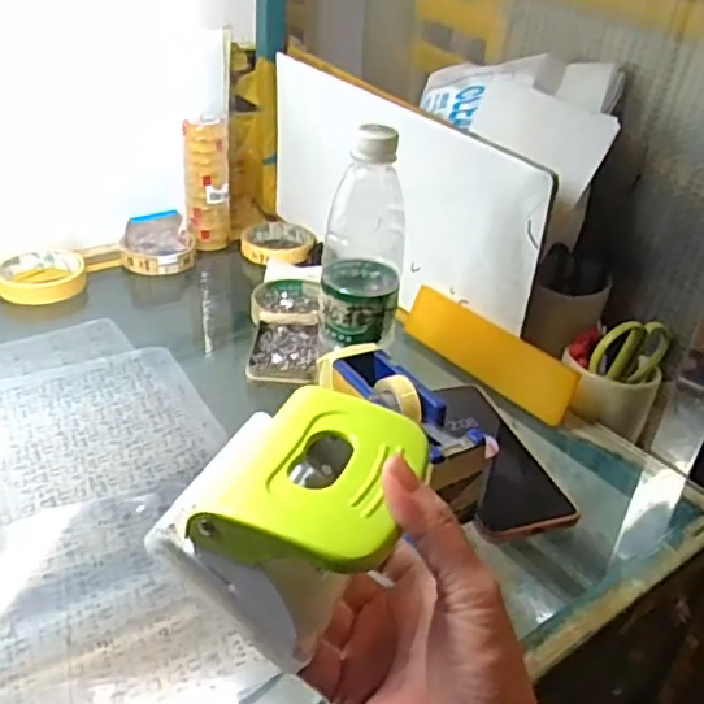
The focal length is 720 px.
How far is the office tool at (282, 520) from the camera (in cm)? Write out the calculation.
Edges: (412, 419), (233, 622)
Actual size across the line of sight ≈ 11.4 cm
Size in pixels = √((412 - 233)² + (622 - 419)²) = 271 px
Depth = focal length × actual size / size in pixels = 720 × 11.4 / 271 = 30.3 cm
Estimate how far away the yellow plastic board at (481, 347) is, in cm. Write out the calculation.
Edges: (412, 304), (570, 404)
Actual size across the line of sight ≈ 16.9 cm
Size in pixels = √((570 - 412)² + (404 - 304)²) = 187 px
Depth = focal length × actual size / size in pixels = 720 × 16.9 / 187 = 65.1 cm
